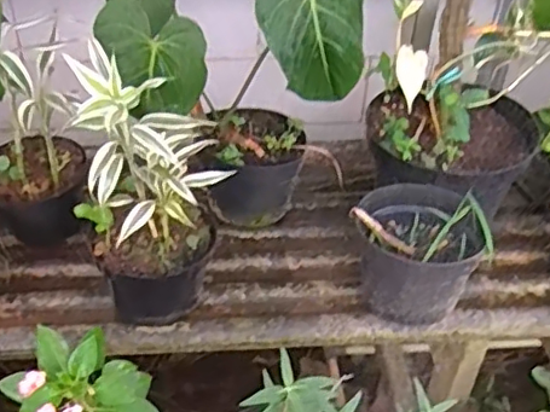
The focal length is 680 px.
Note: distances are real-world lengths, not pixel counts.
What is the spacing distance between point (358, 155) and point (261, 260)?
0.372 metres

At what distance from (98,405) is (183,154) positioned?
0.355m

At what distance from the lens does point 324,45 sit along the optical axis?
3.205 ft

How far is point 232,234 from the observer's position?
118.5 cm

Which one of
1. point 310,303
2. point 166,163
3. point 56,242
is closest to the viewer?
point 166,163

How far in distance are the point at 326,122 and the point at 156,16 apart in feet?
2.989

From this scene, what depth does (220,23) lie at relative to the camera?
1696mm

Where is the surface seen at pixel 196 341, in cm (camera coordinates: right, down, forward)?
(-11.8, 20.3, 101.6)

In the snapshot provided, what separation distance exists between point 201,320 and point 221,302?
0.158 feet

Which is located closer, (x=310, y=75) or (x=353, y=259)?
(x=310, y=75)

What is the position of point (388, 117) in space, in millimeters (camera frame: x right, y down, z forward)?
(192, -149, 1171)

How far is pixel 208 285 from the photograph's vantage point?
3.557ft

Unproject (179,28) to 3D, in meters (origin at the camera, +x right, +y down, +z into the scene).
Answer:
(-0.119, -0.220, 0.850)

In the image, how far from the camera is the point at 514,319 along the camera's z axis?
3.509ft

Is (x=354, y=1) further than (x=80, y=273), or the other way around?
(x=80, y=273)

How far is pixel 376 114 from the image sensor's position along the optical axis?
1.181 meters

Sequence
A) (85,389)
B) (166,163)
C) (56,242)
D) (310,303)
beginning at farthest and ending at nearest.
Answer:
1. (56,242)
2. (310,303)
3. (166,163)
4. (85,389)

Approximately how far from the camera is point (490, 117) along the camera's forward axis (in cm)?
121.1

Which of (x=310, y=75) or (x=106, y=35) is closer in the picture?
(x=106, y=35)

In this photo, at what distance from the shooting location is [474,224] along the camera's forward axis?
0.955 m

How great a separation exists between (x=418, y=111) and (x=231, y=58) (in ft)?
2.482

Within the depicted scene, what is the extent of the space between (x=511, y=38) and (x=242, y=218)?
514 mm

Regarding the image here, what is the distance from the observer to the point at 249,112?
3.995 ft
